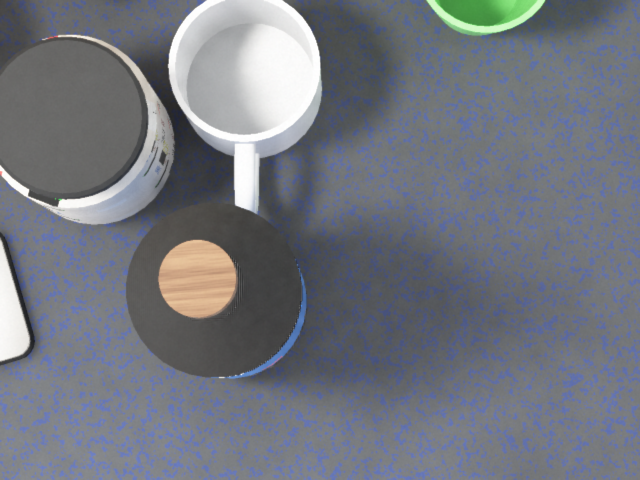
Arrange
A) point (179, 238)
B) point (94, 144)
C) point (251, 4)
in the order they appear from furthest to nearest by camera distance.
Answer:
point (251, 4) → point (94, 144) → point (179, 238)

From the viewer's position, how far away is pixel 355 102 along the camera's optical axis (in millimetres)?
1260

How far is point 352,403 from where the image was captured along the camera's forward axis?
125.2 cm

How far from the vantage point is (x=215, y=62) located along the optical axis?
1258 millimetres

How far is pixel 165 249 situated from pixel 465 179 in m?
0.26

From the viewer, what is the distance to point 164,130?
3.889ft

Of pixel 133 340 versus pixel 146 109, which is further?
pixel 133 340

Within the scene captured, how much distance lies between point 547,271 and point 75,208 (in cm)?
25.7

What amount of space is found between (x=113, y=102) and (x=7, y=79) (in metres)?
0.05

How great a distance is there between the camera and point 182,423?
1252mm

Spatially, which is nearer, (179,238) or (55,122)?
(179,238)

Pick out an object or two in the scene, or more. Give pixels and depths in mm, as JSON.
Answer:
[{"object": "bottle", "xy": [216, 292], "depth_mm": 954}]

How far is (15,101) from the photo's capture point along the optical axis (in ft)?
3.66

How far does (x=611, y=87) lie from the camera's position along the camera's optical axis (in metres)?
1.26

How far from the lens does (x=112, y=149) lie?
3.659ft

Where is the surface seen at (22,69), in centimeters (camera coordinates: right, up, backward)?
(-13.5, 7.7, -111.8)

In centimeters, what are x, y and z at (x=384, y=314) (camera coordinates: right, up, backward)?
(3.3, -3.8, -125.4)

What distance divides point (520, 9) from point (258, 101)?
14.2cm
